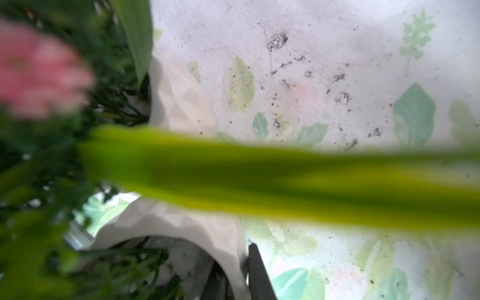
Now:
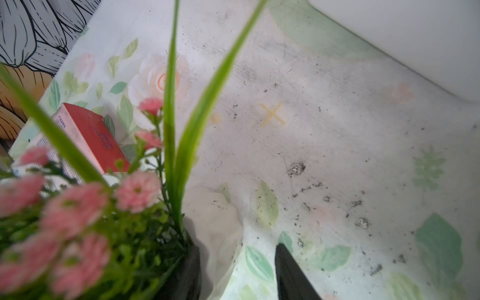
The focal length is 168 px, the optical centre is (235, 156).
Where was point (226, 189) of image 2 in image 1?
[195, 69]
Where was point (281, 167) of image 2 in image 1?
[260, 40]
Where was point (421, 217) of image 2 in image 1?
[402, 89]
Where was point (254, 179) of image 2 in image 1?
[228, 55]
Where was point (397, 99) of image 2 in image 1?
out of view
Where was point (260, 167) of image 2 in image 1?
[235, 41]
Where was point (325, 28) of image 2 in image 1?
out of view
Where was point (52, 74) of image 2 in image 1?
out of view
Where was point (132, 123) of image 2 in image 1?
out of view
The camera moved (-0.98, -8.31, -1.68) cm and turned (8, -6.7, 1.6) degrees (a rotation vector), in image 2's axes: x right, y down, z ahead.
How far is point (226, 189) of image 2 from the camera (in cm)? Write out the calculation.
Same point in image 1: (195, 69)
Lens distortion: small, but non-square pixels can throw off triangulation
Depth by eye: about 17.9 cm
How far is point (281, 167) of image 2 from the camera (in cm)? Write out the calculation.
Same point in image 1: (260, 40)
Lens distortion: small, but non-square pixels can throw off triangulation
Depth by eye: about 16.9 cm
